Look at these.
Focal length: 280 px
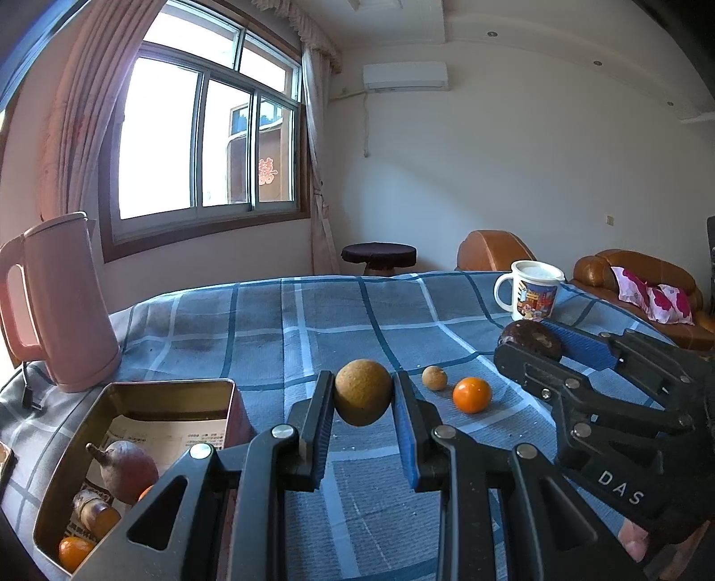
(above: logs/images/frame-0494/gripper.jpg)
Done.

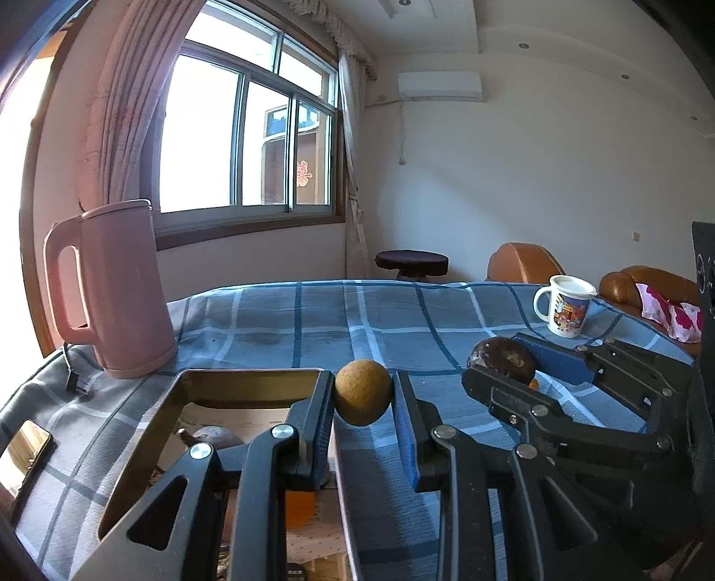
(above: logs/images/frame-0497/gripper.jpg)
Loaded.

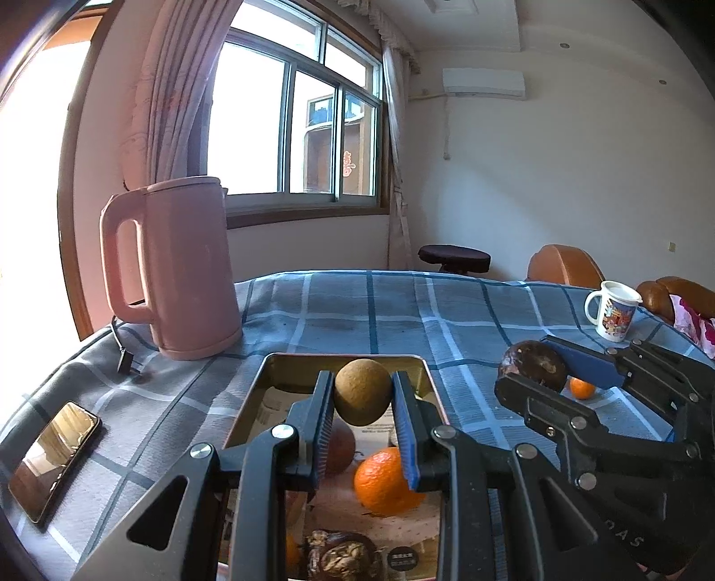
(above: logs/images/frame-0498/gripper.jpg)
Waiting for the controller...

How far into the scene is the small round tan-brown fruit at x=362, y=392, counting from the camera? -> ~0.10 m
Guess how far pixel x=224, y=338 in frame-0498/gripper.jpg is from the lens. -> ~0.34 m
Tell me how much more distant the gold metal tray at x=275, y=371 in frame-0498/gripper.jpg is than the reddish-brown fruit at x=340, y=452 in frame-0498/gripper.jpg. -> ~0.09 m
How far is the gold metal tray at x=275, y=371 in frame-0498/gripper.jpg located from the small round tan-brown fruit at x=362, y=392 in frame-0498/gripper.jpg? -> ~0.17 m
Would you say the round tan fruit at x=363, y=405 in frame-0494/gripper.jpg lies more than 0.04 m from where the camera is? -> yes
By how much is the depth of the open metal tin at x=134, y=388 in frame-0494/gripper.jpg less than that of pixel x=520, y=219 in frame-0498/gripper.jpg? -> 1.92 m
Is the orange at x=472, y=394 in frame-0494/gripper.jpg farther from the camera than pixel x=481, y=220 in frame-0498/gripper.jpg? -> no
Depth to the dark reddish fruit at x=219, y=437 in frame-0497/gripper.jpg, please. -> ~0.16 m
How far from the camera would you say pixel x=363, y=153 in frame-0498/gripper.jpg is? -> ~2.14 m
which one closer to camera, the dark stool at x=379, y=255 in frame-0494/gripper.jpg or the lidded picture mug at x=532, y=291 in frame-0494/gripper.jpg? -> the lidded picture mug
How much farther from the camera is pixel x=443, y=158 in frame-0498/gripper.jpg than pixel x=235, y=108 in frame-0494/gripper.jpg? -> 0.95 m
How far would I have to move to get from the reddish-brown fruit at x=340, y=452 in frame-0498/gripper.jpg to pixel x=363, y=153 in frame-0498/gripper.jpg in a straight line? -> ~2.45 m
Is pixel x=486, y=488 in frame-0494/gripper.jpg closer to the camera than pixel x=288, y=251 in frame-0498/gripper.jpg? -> yes
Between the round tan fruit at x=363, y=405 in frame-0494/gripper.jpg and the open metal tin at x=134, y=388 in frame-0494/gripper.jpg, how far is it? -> ~0.23 m
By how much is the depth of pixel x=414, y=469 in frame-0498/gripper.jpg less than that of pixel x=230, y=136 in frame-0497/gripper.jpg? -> 1.14 m
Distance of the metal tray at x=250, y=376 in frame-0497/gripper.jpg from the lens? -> ~0.24 m
